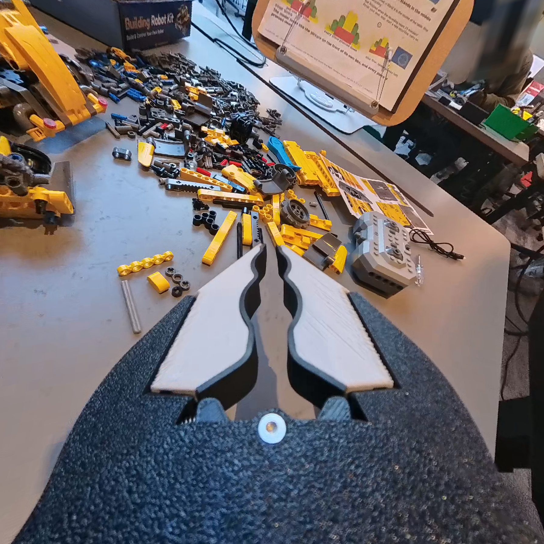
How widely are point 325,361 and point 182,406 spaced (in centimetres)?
3.9

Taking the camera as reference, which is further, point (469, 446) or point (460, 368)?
point (460, 368)

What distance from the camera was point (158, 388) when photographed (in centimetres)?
6.3

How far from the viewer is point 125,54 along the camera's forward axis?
1.190 ft

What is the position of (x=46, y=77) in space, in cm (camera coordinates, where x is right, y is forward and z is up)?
(-17.6, 19.2, 15.2)

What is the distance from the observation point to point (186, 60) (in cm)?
43.1

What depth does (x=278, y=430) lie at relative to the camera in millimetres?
54

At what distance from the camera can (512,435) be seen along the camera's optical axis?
277 mm

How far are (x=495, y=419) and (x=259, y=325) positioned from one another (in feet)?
0.75

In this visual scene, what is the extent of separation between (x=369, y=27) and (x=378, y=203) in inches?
12.75

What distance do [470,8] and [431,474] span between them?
0.68 m

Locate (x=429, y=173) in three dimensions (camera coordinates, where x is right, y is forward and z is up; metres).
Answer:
(1.253, 1.924, 0.782)

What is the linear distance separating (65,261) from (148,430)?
0.16m

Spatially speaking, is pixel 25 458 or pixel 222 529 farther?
pixel 25 458

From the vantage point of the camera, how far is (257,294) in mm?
106

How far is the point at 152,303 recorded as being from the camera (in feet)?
0.56

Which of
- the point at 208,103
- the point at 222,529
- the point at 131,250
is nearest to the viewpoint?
the point at 222,529

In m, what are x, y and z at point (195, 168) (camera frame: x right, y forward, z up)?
(-0.086, 0.274, 0.115)

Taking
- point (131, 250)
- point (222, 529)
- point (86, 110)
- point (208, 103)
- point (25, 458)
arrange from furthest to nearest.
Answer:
point (208, 103)
point (86, 110)
point (131, 250)
point (25, 458)
point (222, 529)

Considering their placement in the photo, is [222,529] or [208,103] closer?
[222,529]

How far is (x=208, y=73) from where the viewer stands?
0.42m

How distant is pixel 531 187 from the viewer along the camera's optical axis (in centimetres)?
138.2

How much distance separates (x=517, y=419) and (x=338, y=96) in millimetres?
564
